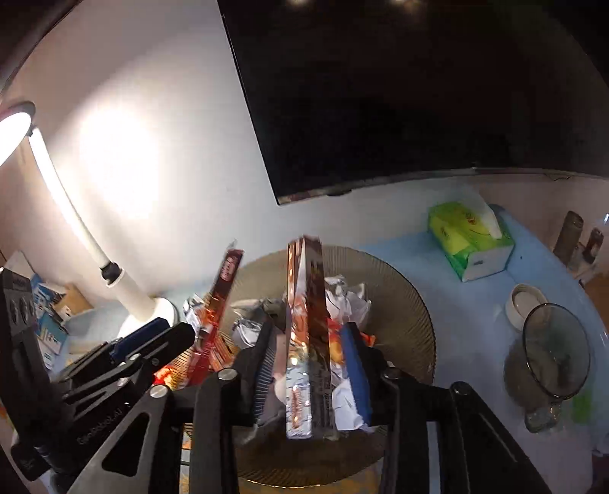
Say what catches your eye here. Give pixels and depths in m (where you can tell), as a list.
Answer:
- glass jug (548, 357)
- basket (399, 288): 0.228 m
- dark wall screen (418, 95): 0.150 m

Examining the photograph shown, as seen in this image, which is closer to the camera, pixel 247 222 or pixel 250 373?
pixel 250 373

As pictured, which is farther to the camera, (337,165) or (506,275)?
(506,275)

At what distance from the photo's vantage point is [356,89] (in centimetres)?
15.0

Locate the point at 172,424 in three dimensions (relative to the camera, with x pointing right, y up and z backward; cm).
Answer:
(-4.4, -5.1, -5.5)

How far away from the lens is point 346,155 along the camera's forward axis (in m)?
0.19

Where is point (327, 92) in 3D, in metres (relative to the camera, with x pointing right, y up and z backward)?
(0.016, 0.145, -0.152)

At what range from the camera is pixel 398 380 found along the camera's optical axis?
0.07 metres

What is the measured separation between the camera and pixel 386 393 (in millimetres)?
70

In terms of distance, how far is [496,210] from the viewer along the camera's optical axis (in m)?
0.28

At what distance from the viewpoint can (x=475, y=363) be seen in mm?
204

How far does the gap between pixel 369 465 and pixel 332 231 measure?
326 millimetres

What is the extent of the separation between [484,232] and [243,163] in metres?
0.36

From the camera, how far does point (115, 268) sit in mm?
294

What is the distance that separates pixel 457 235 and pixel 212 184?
14.24 inches

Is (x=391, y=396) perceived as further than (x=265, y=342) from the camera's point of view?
No

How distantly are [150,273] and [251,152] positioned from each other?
1.005ft

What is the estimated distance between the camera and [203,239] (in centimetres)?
35.8
